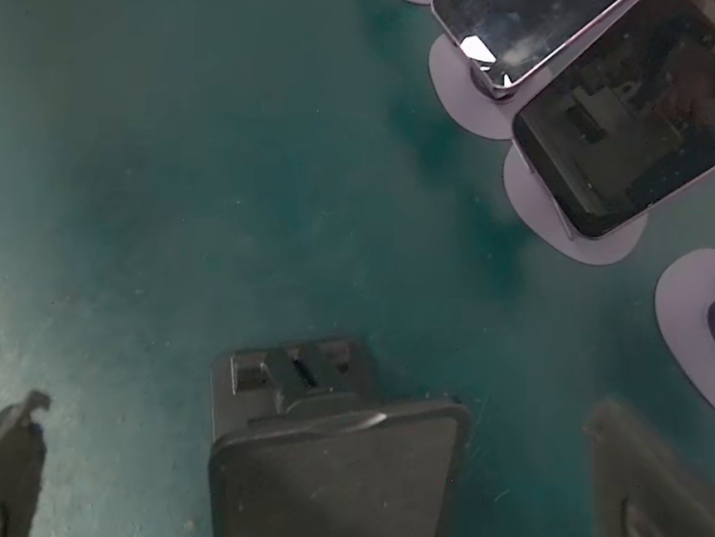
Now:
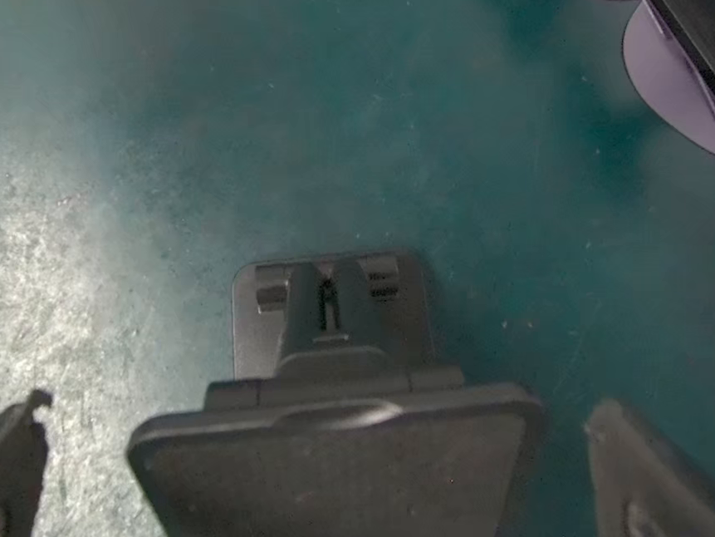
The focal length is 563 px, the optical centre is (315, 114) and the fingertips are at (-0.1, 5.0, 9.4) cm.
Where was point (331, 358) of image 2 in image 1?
[326, 400]
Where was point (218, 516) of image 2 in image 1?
[257, 514]
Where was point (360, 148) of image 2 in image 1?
[311, 254]
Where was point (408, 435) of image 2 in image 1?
[388, 435]
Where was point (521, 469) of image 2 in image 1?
[454, 467]
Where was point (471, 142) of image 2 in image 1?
[396, 249]
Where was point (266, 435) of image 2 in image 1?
[304, 438]
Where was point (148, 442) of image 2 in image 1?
[227, 447]
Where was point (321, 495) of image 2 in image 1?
[329, 490]
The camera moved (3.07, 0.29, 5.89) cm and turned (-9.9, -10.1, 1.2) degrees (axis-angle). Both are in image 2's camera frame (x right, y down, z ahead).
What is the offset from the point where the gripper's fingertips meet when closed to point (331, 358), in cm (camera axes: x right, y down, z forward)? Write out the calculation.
Match in image 1: (326, 400)
Lens distortion: small
With the camera's turn undone = (326, 400) rotated by (9.9, 10.1, -1.2) degrees = (427, 289)
Shift in x = 427 - 331 = 96 px
Pixels from centre = 427 - 315 = 112 px
Depth = (focal length · move right - pixels from centre · move ahead) / shift = (563 · 3.07 - 112 · 5.89) / 96 = (1728.41 - 659.68) / 96 = 1068.73 / 96 = 11.1 cm
Right of the camera ≈ 0.3 cm
Down from the camera ≈ 4.5 cm
From the fingertips = (right, down, depth) - fingertips = (0.3, 4.5, 11.1) - (-0.1, 5.0, 9.4) = (0.4, -0.5, 1.7) cm
Between the fingers? no
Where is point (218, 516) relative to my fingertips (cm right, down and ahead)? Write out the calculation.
Match in image 1: (257, 514)
Lens distortion: small
With the camera's turn undone = (257, 514) rotated by (9.9, 10.1, -1.2) degrees = (364, 382)
Shift in x = 364 - 218 = 146 px
Pixels from centre = 364 - 315 = 49 px
Depth = (focal length · move right - pixels from centre · move ahead) / shift = (563 · 3.07 - 49 · 5.89) / 146 = (1728.41 - 288.61) / 146 = 1439.8 / 146 = 9.9 cm
Right of the camera ≈ -1.7 cm
Down from the camera ≈ 6.6 cm
From the fingertips = (right, down, depth) - fingertips = (-1.7, 6.6, 9.9) - (-0.1, 5.0, 9.4) = (-1.6, 1.6, 0.5) cm
Between the fingers? maybe
